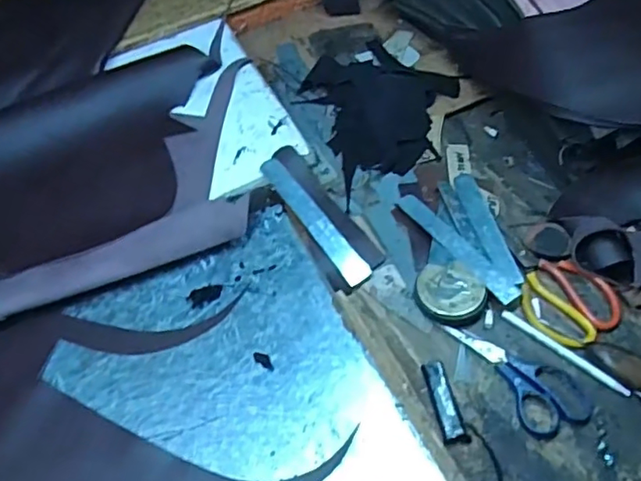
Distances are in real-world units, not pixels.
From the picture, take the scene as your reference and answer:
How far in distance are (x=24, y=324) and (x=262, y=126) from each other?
36.8 centimetres

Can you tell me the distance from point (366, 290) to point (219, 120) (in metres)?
0.309

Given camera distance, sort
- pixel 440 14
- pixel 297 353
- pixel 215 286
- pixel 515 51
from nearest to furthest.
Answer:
pixel 297 353
pixel 215 286
pixel 515 51
pixel 440 14

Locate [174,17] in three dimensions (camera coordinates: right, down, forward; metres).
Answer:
(-0.219, -0.335, 0.869)

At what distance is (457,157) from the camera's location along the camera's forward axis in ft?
2.465

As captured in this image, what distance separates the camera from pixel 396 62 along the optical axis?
2.833 ft

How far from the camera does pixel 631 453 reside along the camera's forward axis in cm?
52.7

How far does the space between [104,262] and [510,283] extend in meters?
0.452

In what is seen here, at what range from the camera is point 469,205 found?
70.0 centimetres

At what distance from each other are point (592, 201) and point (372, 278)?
11.67 inches

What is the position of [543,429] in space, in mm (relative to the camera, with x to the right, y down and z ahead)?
(216, 182, 545)

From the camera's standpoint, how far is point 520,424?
552 millimetres

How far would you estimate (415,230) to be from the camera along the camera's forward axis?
2.274 feet

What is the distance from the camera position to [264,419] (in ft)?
1.843

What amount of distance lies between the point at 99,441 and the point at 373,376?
27.6cm

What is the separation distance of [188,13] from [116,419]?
59.7cm

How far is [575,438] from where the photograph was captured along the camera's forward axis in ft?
1.773

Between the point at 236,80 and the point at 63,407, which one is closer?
the point at 63,407

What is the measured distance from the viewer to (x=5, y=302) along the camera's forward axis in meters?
0.623

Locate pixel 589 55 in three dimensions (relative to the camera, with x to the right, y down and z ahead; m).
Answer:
(0.322, -0.221, 0.672)

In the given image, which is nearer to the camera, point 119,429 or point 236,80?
point 119,429

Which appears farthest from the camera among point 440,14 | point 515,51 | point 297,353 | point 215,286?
point 440,14

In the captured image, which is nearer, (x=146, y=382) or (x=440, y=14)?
(x=146, y=382)
